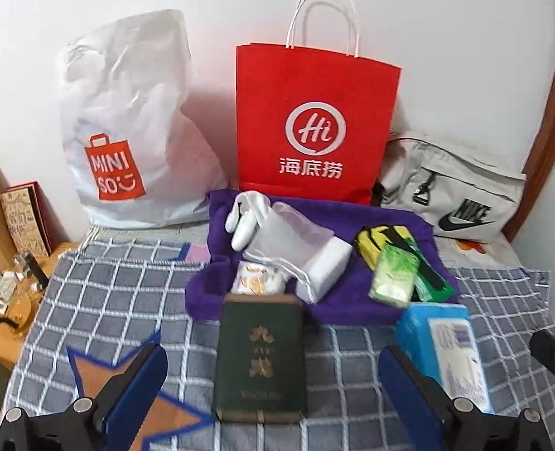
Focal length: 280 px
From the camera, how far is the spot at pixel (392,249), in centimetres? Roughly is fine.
It's roughly 35 cm from the lens.
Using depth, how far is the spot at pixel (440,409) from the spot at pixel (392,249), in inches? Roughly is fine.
Approximately 12 in.
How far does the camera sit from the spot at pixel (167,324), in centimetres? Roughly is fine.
30 cm.
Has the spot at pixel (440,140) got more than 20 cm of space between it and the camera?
yes
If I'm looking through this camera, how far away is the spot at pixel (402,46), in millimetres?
Close to 395 mm.
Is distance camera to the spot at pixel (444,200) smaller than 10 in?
no
